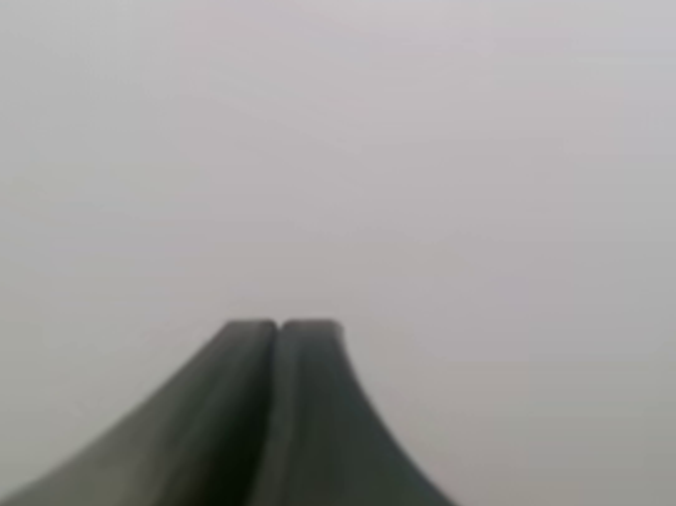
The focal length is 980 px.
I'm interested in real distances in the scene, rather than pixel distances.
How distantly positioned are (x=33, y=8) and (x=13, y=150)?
0.258 feet

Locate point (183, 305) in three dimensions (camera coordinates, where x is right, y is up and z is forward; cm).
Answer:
(-8.0, -2.6, 52.1)

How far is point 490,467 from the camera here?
51.5 cm

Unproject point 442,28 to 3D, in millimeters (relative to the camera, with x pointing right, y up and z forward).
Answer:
(57, 122, 518)

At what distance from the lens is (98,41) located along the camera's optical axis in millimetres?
525

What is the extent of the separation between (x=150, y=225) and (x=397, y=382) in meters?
0.154

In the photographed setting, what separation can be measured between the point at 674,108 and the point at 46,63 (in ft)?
1.126

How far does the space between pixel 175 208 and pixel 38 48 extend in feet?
0.381

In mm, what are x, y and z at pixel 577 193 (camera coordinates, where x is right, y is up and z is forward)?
(128, 32, 516)

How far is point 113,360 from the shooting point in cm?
52.2

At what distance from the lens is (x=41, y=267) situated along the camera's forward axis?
1.720ft

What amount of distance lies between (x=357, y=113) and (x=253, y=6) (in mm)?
83

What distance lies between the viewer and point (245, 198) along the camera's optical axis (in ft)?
1.710

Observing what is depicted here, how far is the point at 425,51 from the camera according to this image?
0.518 m

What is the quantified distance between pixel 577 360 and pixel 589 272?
1.81 inches

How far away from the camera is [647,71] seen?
517 mm

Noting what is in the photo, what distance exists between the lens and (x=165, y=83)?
0.524 meters

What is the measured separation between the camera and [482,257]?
0.516 m
